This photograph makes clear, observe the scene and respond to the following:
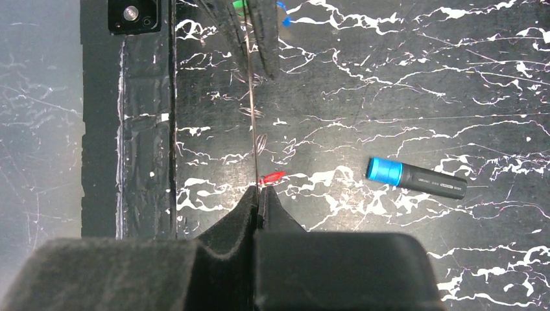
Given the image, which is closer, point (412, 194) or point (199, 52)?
point (412, 194)

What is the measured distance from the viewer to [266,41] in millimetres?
120

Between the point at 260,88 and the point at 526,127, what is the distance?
12.09 inches

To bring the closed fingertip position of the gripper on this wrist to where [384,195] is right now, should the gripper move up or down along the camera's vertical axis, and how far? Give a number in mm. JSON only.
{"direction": "down", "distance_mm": 25}

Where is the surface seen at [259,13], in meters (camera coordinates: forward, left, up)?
(0.110, 0.006, 0.057)

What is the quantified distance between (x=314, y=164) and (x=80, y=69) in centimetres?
33.4

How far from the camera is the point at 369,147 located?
328 mm

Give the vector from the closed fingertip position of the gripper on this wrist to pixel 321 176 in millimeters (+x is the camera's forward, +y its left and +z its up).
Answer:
(182, -62, -4)

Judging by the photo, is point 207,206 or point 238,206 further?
point 207,206

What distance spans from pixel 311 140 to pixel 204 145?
13.1 cm

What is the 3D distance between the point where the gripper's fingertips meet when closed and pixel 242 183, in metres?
0.19

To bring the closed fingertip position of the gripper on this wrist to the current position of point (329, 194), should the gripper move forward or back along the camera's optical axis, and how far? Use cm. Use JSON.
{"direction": "forward", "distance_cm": 18.0}

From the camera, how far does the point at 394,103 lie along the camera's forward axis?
0.33 meters

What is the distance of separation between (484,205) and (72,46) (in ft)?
1.81

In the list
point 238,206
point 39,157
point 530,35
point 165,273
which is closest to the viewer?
point 165,273

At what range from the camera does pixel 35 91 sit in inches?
14.83

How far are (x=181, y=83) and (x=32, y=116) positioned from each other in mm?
213

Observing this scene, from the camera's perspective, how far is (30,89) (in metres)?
0.38

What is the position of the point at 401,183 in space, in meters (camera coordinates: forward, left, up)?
(0.309, -0.139, -0.027)

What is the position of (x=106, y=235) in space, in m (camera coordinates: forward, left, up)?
(0.351, 0.214, -0.097)

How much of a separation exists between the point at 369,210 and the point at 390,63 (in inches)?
6.89

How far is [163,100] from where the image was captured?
358mm

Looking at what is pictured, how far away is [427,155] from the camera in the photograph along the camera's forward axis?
321 millimetres

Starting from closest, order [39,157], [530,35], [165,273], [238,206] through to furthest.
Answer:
[165,273] < [238,206] < [530,35] < [39,157]

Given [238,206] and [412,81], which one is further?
[412,81]

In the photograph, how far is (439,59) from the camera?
328 mm

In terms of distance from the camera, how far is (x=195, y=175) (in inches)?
13.64
